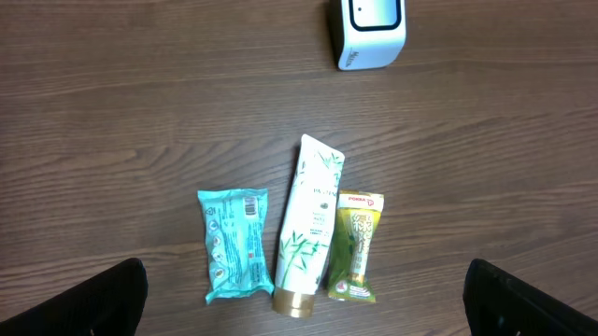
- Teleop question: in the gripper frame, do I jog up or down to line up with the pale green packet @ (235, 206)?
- down
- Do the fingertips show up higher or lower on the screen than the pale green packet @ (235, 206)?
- lower
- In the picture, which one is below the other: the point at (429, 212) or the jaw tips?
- the jaw tips
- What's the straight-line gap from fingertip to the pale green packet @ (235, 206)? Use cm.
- 28.3 cm
